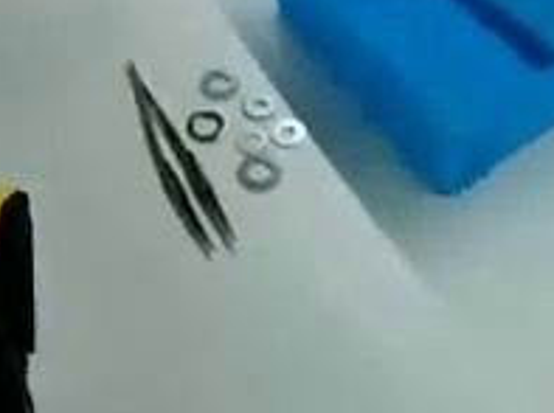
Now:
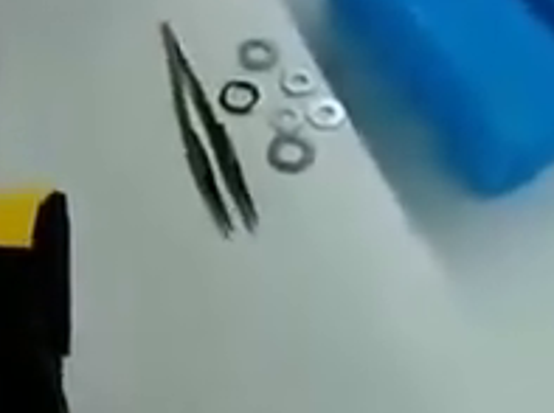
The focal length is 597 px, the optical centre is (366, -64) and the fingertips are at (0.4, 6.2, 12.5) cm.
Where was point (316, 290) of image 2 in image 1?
[294, 298]
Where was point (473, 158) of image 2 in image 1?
[430, 162]
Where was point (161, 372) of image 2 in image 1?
[153, 386]
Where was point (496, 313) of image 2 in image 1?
[465, 307]
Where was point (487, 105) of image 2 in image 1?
[440, 111]
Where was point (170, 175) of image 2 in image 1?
[148, 205]
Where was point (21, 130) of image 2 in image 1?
out of view
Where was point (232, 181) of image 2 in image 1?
[207, 205]
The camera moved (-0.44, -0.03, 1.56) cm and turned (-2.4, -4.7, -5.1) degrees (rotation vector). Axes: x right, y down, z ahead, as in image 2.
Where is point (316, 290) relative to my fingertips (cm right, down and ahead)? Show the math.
Same point in image 1: (294, 298)
Lens distortion: too large to triangulate
Depth ≈ 18.2 cm
Right of the camera ≈ -1.8 cm
Down from the camera ≈ 12.4 cm
Offset = (right, down, depth) - fingertips = (-1.8, 12.4, 18.2) - (0.4, 6.2, 12.5) = (-2.2, 6.2, 5.7) cm
Between the fingers? no
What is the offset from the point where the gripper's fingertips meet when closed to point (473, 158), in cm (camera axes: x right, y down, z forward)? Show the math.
Same point in image 1: (430, 162)
Lens distortion: too large to triangulate
Depth ≈ 21.4 cm
Right of the camera ≈ 4.1 cm
Down from the camera ≈ 8.5 cm
Offset = (right, down, depth) - fingertips = (4.1, 8.5, 21.4) - (0.4, 6.2, 12.5) = (3.7, 2.3, 8.9) cm
Between the fingers? no
